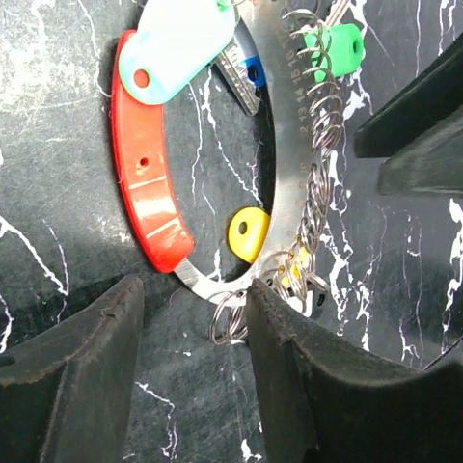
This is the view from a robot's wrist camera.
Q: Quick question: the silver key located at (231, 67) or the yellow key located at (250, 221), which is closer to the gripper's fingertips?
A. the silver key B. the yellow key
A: B
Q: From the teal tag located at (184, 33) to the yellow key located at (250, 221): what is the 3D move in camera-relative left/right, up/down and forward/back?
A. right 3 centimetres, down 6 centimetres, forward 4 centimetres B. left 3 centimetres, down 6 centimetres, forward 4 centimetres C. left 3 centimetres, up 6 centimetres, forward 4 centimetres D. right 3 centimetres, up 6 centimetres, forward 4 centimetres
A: A
